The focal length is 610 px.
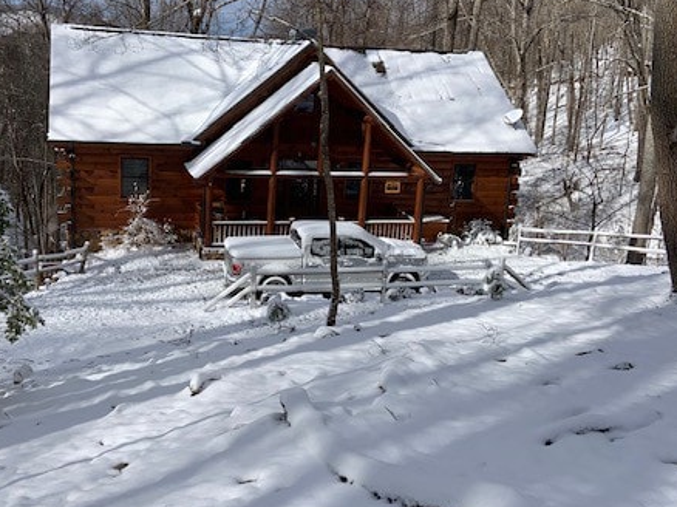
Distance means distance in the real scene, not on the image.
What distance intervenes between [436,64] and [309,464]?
22.7 m

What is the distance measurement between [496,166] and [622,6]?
7.21 meters

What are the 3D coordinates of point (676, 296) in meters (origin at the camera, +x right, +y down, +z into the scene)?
(5.33, 0.67, 9.95)

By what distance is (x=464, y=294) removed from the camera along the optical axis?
45.6 ft

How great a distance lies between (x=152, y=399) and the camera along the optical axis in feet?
24.1

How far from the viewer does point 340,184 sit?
72.2 ft

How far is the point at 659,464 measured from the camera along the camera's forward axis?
453 centimetres

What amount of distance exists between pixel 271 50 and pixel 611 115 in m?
32.7

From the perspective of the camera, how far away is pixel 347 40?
3618 cm

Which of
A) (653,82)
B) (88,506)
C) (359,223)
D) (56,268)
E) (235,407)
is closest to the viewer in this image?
(88,506)

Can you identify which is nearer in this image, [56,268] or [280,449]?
[280,449]

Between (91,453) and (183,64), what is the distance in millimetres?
18793

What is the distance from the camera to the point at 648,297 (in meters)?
11.0

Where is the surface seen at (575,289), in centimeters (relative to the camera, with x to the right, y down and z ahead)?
(503, 77, 1325)

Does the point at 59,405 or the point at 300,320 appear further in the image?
the point at 300,320

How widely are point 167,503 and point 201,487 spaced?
0.28 metres

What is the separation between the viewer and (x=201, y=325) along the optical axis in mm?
11702

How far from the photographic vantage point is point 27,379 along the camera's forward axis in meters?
8.86

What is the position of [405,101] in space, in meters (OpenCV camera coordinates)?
(2.52, -5.76, 23.14)

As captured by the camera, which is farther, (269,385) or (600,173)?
(600,173)

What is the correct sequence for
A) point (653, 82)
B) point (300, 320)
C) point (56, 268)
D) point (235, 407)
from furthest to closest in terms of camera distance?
point (56, 268) > point (300, 320) > point (653, 82) > point (235, 407)

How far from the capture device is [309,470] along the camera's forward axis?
14.5 ft

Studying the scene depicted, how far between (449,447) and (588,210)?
27.1m
